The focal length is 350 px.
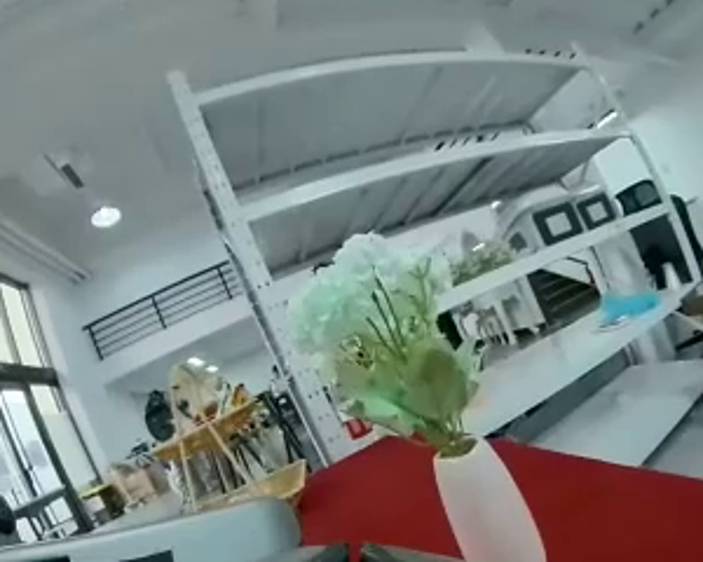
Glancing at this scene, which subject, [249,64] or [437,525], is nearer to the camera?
[437,525]

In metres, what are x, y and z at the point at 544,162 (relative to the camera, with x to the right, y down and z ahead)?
(0.880, -0.584, 1.559)

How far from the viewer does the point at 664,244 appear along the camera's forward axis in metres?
1.765

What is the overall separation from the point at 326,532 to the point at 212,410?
0.292 metres

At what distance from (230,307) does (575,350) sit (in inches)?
241.99

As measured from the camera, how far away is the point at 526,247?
137.1cm

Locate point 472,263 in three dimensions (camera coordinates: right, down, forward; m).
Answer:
(0.431, -0.073, 1.260)

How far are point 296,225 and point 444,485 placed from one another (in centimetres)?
104.0

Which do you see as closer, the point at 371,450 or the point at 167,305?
the point at 371,450

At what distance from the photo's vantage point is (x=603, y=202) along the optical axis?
5.132ft

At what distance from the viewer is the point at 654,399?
4.346ft

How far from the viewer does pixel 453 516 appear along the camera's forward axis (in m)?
0.199

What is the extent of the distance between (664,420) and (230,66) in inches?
109.59

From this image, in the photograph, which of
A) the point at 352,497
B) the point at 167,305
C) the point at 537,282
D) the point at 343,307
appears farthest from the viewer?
the point at 167,305

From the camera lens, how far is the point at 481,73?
1485 mm

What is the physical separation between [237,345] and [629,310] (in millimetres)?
6179

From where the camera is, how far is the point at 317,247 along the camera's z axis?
147.7cm

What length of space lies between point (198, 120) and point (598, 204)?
1705 millimetres

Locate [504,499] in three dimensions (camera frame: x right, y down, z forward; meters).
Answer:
(0.101, 0.136, 0.185)

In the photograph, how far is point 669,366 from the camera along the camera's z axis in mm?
1578

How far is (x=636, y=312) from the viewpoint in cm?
129.4

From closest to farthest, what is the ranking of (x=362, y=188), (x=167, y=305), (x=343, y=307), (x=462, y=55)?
1. (x=343, y=307)
2. (x=362, y=188)
3. (x=462, y=55)
4. (x=167, y=305)

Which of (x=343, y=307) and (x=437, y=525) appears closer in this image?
(x=343, y=307)
